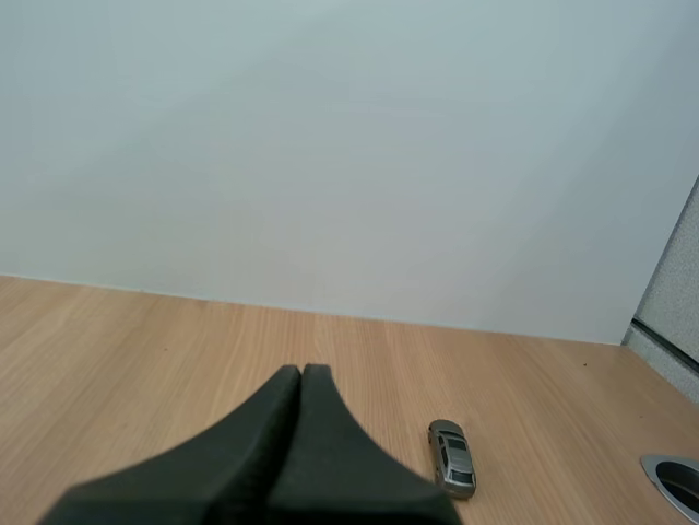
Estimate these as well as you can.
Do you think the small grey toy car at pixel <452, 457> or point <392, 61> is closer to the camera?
Comparing the small grey toy car at pixel <452, 457> and point <392, 61>, the smaller distance from the camera belongs to the small grey toy car at pixel <452, 457>.
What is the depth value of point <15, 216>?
The range from the camera to point <15, 216> is 44.2 cm.
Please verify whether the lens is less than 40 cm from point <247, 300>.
No
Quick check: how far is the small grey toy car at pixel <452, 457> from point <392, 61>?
The distance separating the small grey toy car at pixel <452, 457> and point <392, 61> is roughly 34.9 cm.
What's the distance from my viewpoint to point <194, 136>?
From the viewpoint of this photo, point <194, 136> is 41.9 cm away.
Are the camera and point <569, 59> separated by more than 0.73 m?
No
